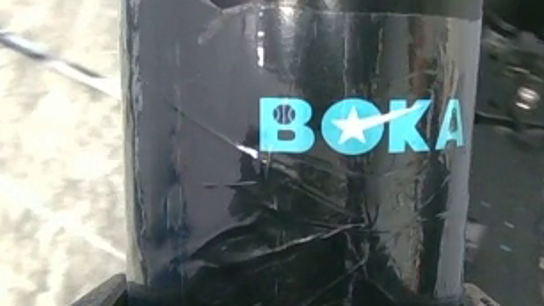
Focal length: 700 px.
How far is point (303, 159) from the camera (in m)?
0.099
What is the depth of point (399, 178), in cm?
10.4
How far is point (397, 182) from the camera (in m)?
0.104
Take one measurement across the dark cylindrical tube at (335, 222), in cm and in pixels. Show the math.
Physical size: about 5.7 cm
Edges: (128, 222), (464, 222)
Size in pixels = 464 - 128 = 336 px
